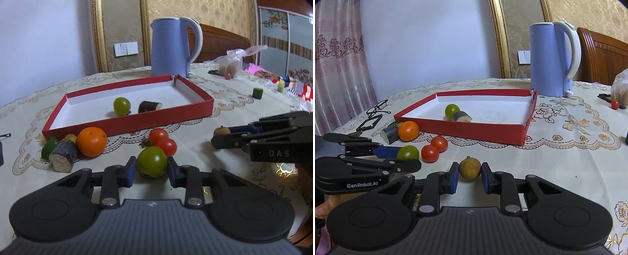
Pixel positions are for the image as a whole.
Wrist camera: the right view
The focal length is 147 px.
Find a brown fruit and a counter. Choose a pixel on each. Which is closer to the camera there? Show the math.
Brown fruit: at (470, 168), depth ≈ 13.1 cm
Counter: at (559, 166), depth ≈ 15.6 cm
Compare the depths: 13.1 < 15.6
Answer: brown fruit
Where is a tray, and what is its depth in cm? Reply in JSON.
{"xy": [481, 131], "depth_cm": 22.8}
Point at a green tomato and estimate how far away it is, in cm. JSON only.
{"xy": [408, 152], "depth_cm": 19.5}
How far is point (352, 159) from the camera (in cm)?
12.1
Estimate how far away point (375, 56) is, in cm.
106.0
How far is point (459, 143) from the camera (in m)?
0.247
